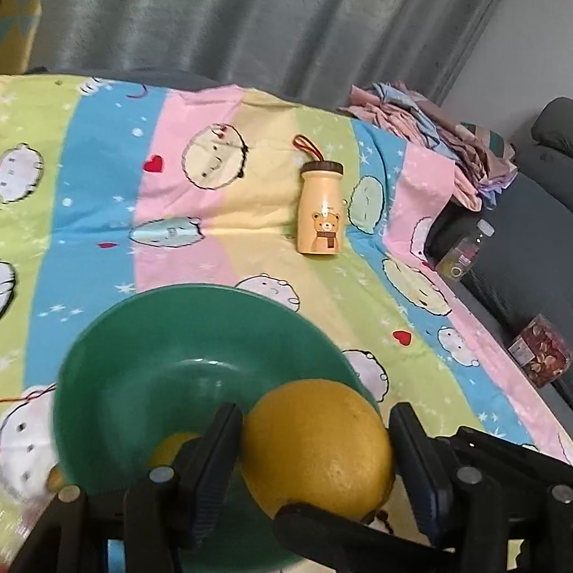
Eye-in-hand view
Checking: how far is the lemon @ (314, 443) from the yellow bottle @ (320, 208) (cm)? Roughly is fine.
Best guess: 41 cm.
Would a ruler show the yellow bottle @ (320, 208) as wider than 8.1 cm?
No
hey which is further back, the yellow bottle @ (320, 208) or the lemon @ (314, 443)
That would be the yellow bottle.
